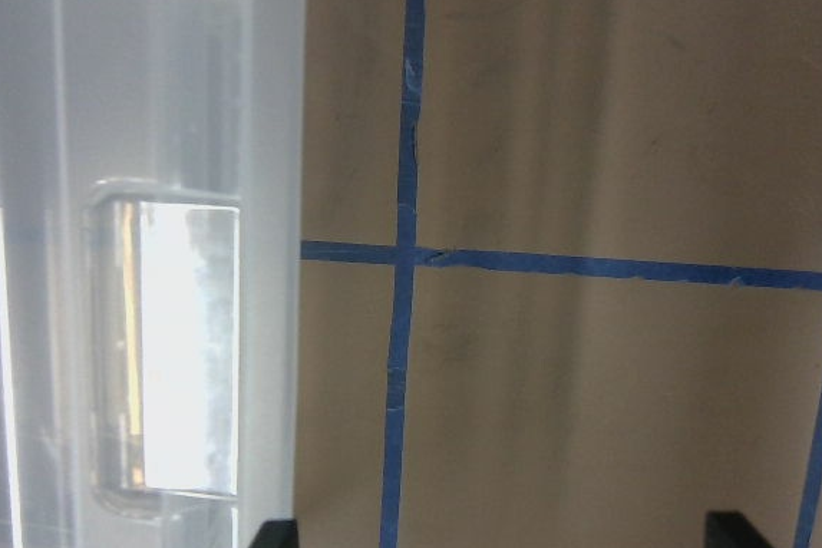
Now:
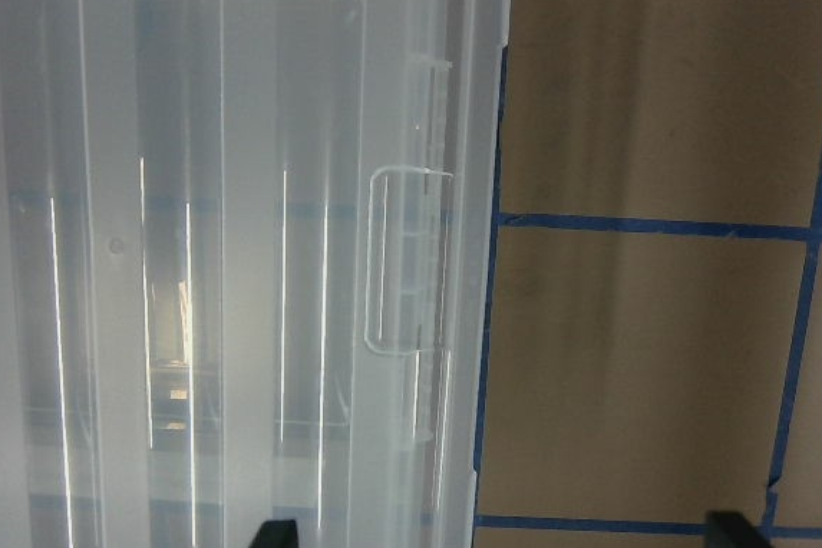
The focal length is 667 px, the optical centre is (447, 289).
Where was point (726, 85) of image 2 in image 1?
[731, 75]
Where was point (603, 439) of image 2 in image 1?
out of view
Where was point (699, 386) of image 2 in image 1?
[690, 485]
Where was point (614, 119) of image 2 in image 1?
[575, 121]
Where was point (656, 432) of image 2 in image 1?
[632, 546]
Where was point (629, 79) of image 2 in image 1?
[595, 65]
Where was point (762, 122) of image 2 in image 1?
[780, 128]
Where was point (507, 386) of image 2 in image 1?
[429, 484]
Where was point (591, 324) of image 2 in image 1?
[544, 402]
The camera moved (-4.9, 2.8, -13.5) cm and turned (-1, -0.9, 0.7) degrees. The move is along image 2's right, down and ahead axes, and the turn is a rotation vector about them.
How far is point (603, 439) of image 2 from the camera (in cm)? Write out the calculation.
In image 1: out of view, so can't triangulate
Depth by eye ≈ 51.8 cm
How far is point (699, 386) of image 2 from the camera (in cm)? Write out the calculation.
In image 1: (690, 485)
Lens distortion: small
Without the rotation = (690, 485) rotated by (1, 0.9, -0.7) degrees = (703, 470)
Disparity in y = 470 - 386 = 84 px
Pixels from centre = 470 - 289 = 181 px
Depth = (focal length × move down - pixels from centre × move ahead) / disparity = (667 × 2.8 - 181 × (-13.5)) / 84 = (1867.6 - (-2443.5)) / 84 = 4311.1 / 84 = 51.3 cm
